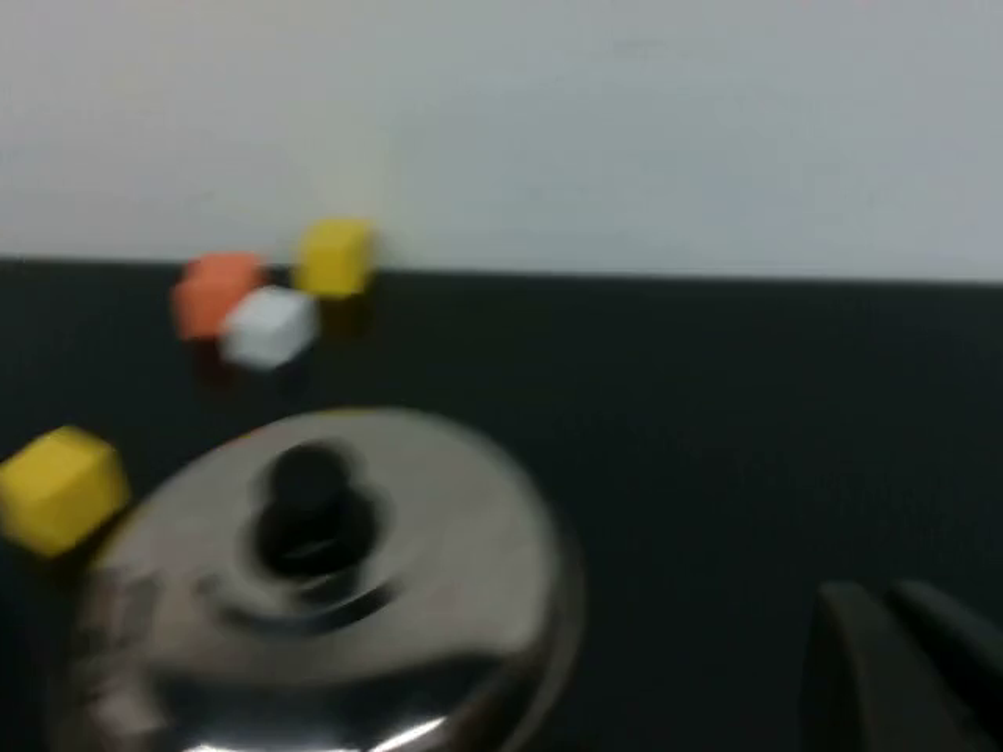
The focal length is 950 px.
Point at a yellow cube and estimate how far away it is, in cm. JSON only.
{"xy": [65, 486], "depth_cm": 43.0}
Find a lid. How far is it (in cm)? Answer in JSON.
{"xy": [350, 580], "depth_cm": 36.0}
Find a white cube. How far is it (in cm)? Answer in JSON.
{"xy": [273, 321], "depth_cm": 53.5}
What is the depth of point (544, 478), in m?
0.467
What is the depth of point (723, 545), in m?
0.437
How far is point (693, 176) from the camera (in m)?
0.573
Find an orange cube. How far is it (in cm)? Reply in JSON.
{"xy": [217, 281], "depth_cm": 55.2}
